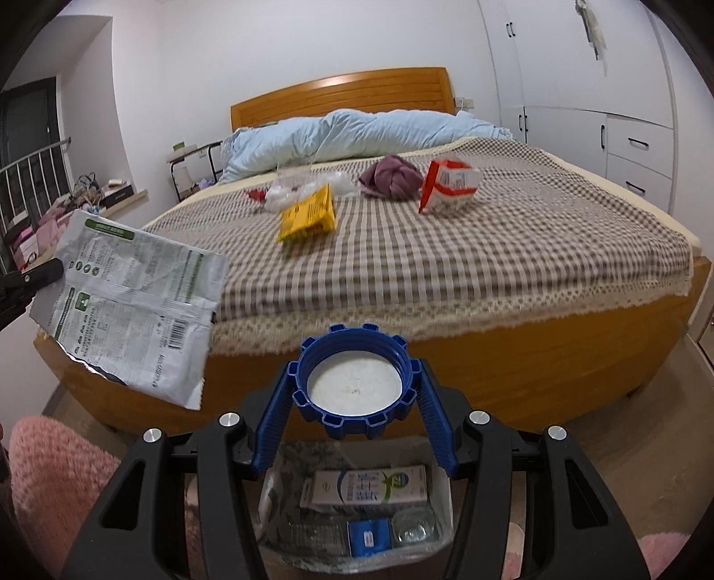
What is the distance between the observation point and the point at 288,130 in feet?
3.707

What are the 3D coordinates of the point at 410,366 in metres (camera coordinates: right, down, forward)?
(0.022, 0.028, 0.105)

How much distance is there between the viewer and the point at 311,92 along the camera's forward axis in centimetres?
164.7

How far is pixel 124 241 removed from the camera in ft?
0.519

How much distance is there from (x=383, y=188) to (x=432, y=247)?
0.735ft

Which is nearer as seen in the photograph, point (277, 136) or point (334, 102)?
point (277, 136)

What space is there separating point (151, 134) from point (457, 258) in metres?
2.349

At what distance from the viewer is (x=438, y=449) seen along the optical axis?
0.234ft

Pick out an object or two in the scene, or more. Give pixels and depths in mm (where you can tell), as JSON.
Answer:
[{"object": "light blue duvet", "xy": [357, 133], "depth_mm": 941}, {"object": "milk carton", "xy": [366, 488], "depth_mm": 379}, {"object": "trash bin", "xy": [357, 517]}, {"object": "blue bottle cap", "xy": [354, 383], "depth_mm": 106}, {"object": "yellow packet", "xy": [308, 214]}, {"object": "checked bedspread", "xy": [491, 249], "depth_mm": 247}]

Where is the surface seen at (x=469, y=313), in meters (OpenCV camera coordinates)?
(0.102, 0.016, 0.230)

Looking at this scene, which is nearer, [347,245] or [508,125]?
[347,245]

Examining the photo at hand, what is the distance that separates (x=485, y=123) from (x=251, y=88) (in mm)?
1846

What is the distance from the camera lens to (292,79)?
1.617 metres

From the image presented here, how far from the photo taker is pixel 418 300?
23.5cm

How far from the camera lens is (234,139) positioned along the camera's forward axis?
133.4 centimetres

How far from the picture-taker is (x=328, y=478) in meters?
0.412

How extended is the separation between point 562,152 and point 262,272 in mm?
1729

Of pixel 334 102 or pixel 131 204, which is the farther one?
pixel 334 102
